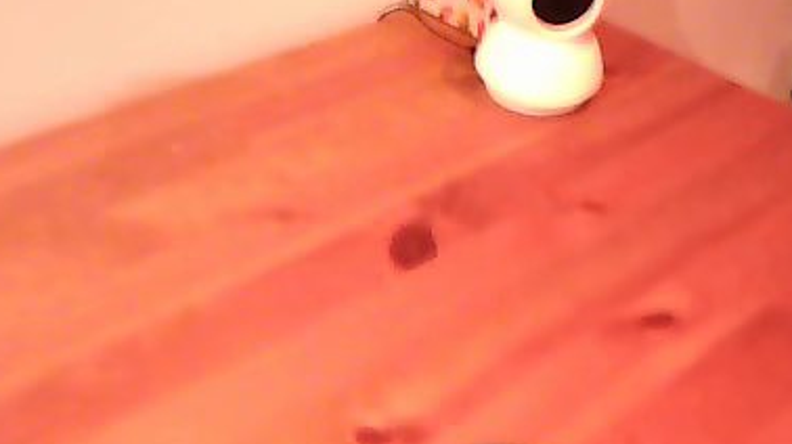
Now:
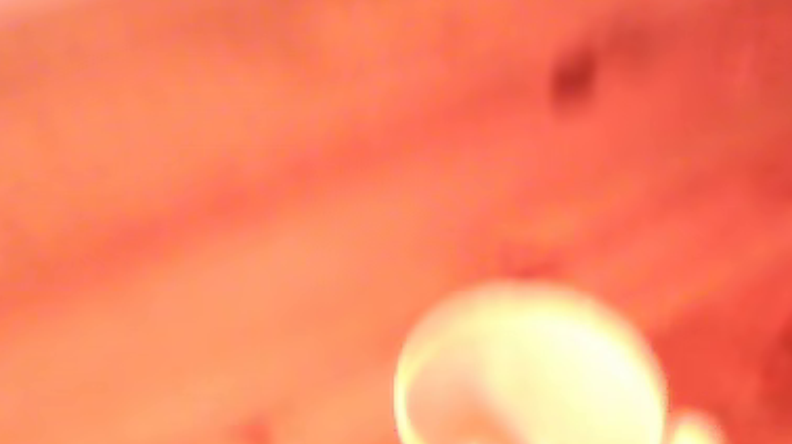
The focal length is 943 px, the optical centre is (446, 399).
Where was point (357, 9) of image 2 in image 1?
[183, 195]
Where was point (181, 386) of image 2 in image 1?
out of view
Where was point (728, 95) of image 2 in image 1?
[563, 248]
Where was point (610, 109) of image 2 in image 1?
[451, 273]
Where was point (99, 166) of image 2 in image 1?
out of view
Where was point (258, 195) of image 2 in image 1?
[85, 399]
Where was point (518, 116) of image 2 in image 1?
[359, 288]
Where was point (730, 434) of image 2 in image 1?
out of view
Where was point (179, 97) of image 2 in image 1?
out of view
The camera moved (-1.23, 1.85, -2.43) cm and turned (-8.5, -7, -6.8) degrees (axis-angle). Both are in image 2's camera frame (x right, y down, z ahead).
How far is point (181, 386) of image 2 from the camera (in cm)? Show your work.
Same point in image 1: out of view, so can't triangulate
Depth by eye ≈ 38.0 cm
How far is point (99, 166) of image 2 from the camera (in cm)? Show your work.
Same point in image 1: out of view, so can't triangulate
Depth by eye ≈ 44.9 cm
